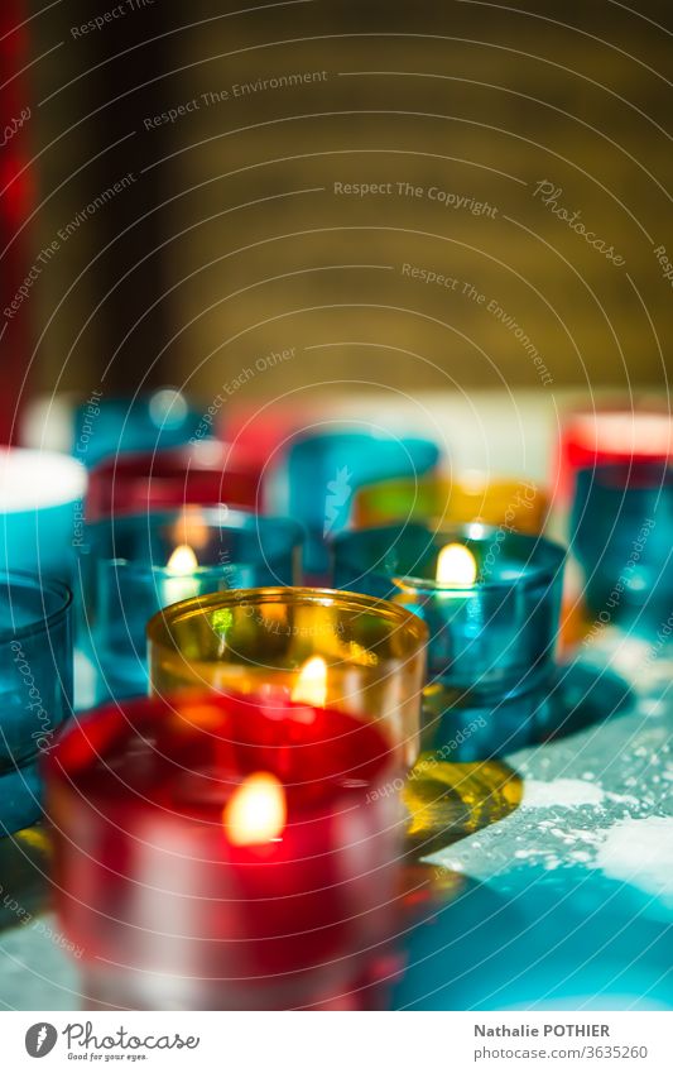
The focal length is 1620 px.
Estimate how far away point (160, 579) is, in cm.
33.3
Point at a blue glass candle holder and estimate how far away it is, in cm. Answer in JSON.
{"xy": [470, 624], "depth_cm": 33.0}
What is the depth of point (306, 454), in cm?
48.3
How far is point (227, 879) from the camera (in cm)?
24.8
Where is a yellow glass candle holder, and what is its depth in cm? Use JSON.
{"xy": [299, 652], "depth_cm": 32.5}
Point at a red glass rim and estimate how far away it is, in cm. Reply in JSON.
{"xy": [217, 753], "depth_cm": 27.6}
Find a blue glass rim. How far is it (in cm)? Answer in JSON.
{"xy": [475, 532], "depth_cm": 39.4}
